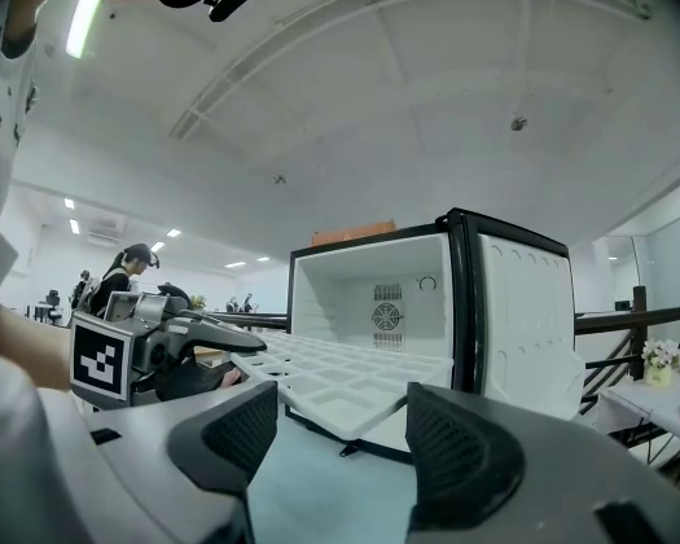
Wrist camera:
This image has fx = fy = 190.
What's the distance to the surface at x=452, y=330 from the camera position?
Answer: 0.286m
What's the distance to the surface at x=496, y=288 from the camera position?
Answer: 0.255m
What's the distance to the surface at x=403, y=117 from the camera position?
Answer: 2.229m
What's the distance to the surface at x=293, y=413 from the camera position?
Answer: 0.421m
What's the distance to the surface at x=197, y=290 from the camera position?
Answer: 4.251m
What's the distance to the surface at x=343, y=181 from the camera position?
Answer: 3.417m
